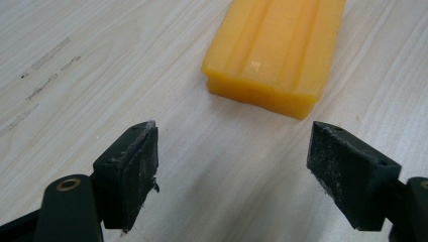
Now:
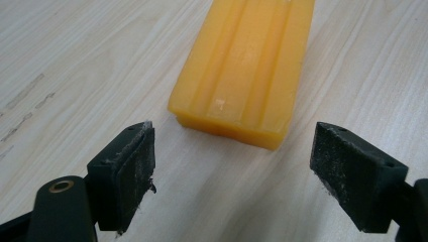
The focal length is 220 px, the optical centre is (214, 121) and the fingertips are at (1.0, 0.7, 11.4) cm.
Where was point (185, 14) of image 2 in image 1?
out of view
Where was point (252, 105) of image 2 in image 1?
[288, 68]
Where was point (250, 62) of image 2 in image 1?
[285, 29]
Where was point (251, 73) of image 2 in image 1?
[287, 39]
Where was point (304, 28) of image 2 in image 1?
[340, 0]
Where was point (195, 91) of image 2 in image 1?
[229, 53]
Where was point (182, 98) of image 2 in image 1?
[216, 59]
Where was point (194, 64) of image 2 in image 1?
[229, 28]
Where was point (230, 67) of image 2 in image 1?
[265, 32]
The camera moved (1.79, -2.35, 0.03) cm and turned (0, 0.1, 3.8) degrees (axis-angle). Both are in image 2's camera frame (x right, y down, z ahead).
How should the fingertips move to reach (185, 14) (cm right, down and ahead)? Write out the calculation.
Same point in image 1: out of view, so can't triangulate
Estimated depth: about 20.0 cm
Right of the camera = (x - centre x) * depth / focal length = (185 - 214) * 20.0 / 220 = -2.6 cm
Down from the camera = (y - centre y) * depth / focal length = (14 - 121) * 20.0 / 220 = -9.7 cm
From the fingertips = (right, down, depth) - fingertips = (-2.6, -9.7, 20.0) - (1.0, 0.7, 11.4) = (-3.6, -10.4, 8.6) cm
Would the fingertips close on that exact spot? no
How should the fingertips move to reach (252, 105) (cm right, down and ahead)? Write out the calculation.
Same point in image 1: (288, 68)
Lens distortion: small
With the camera's turn undone = (288, 68) rotated by (0, -0.1, -3.8) degrees = (284, 63)
Parallax in y = 63 - 105 = -42 px
Pixels from centre = 63 - 121 = -58 px
Depth = (focal length * move down - pixels from centre * move ahead) / parallax = (220 * (-2.35) - (-58) * 0.03) / (-42) = (-517 - (-1.74)) / (-42) = -515.26 / (-42) = 12.3 cm
Right of the camera = (x - centre x) * depth / focal length = (252 - 214) * 12.3 / 220 = 2.1 cm
Down from the camera = (y - centre y) * depth / focal length = (105 - 121) * 12.3 / 220 = -0.9 cm
From the fingertips = (right, down, depth) - fingertips = (2.1, -0.9, 12.3) - (1.0, 0.7, 11.4) = (1.1, -1.6, 0.9) cm
Would the fingertips close on that exact spot? maybe
